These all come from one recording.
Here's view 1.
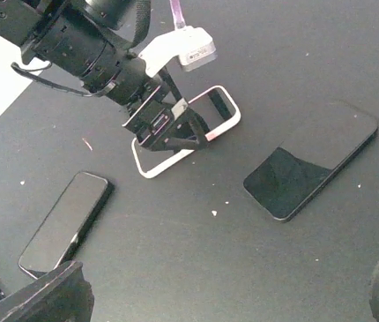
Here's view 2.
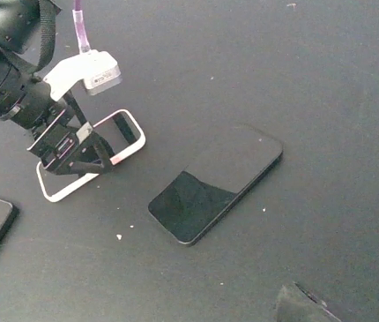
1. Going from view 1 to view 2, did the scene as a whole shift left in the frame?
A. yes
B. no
A. yes
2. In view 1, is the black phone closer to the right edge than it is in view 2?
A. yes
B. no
A. yes
